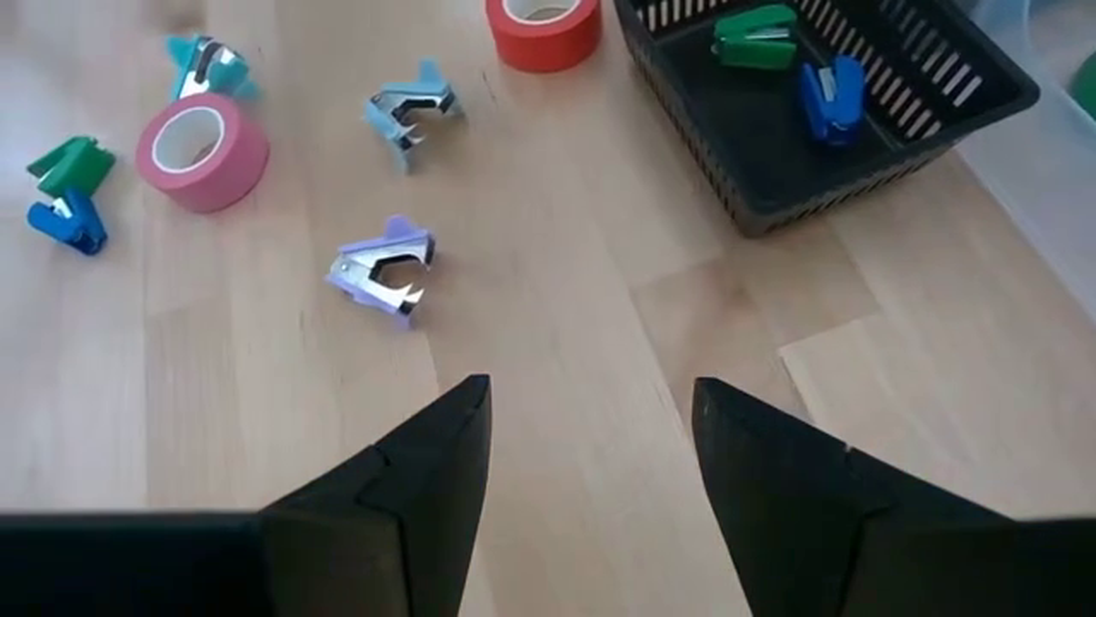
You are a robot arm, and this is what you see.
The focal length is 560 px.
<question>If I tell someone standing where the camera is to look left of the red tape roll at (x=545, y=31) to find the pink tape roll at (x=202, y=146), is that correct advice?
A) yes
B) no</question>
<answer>A)</answer>
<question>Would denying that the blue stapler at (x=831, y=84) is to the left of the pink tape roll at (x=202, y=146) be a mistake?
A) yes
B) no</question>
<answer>B)</answer>
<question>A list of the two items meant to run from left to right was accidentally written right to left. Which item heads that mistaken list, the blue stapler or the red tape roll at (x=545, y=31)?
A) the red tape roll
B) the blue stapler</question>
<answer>B)</answer>
